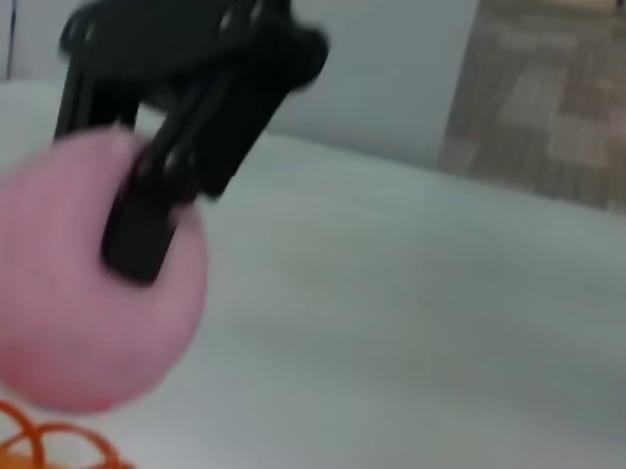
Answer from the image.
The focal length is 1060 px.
Q: From this vantage point, how far off is point (210, 417)? (Unit: centimetres) A rough figure will do.
A: It's about 47 centimeters away.
Q: I'd like to know the distance between point (354, 299) and point (20, 58). (Unit: centimetres) A rough figure will do.
A: Looks like 49 centimeters.
Q: From where the camera sits, does point (244, 436) lie nearer than point (332, 27)?
A: Yes
